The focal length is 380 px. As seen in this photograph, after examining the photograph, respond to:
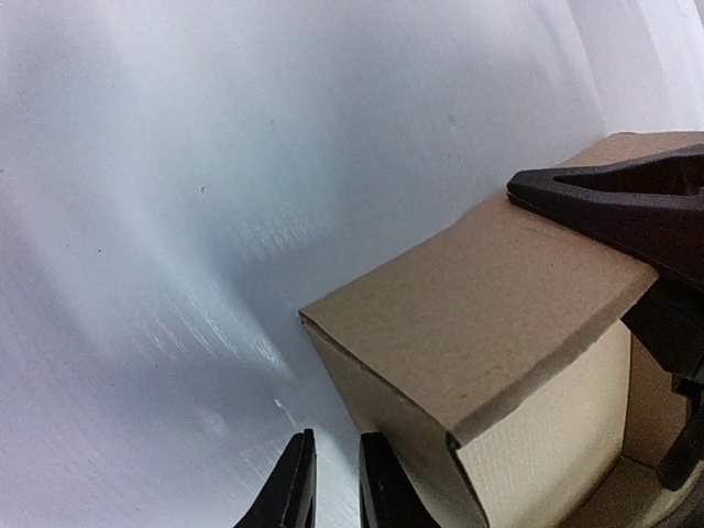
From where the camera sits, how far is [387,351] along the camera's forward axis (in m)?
0.076

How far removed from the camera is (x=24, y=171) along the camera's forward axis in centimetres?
6.8

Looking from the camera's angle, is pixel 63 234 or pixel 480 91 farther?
pixel 480 91

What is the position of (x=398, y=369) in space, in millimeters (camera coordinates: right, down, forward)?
(11, 22, 70)

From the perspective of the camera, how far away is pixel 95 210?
0.077 metres

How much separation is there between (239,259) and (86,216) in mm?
41

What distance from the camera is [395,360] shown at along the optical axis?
73 millimetres

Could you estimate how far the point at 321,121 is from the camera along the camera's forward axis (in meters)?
0.097

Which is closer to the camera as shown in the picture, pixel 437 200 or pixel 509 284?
pixel 509 284

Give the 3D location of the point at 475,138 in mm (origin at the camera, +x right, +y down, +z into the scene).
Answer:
(46, -41, 119)

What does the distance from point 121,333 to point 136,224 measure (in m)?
0.028

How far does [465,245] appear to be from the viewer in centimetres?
10.3

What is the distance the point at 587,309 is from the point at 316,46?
0.095 meters

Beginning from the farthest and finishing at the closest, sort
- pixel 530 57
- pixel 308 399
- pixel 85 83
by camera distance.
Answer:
pixel 530 57, pixel 308 399, pixel 85 83

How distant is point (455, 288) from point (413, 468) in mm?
45

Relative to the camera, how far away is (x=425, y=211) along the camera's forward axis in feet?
0.372

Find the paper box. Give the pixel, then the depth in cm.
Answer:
[484,297], 8.0 cm

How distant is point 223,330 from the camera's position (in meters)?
0.093
